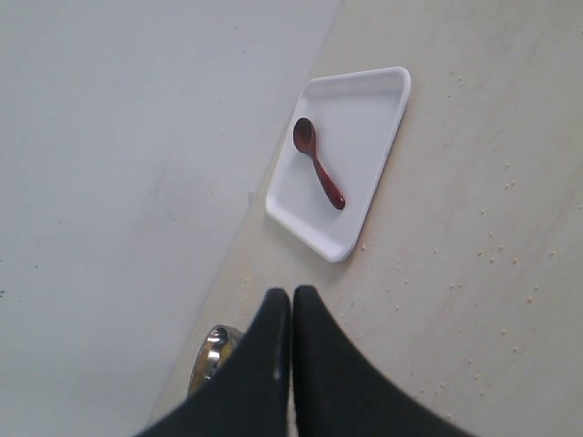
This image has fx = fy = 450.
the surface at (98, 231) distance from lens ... 27.2 inches
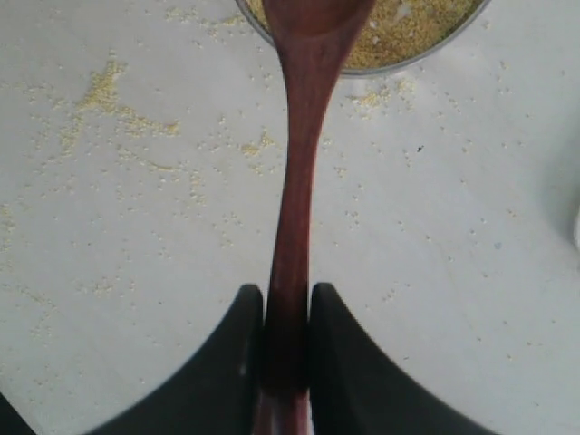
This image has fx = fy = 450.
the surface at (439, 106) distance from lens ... 10.8 inches
